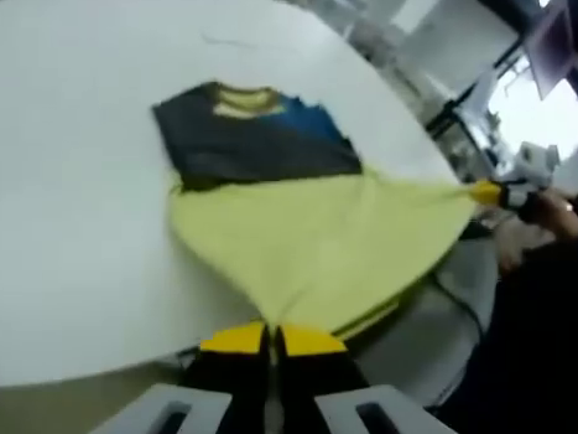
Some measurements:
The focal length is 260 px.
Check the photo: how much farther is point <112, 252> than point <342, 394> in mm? about 158 mm
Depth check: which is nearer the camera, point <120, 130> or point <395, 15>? point <120, 130>
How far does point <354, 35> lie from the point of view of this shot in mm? about 2811 mm
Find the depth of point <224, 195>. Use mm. about 298 mm
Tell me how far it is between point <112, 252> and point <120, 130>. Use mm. about 172 mm
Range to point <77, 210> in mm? about 218 mm
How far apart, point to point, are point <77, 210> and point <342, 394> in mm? about 295 mm
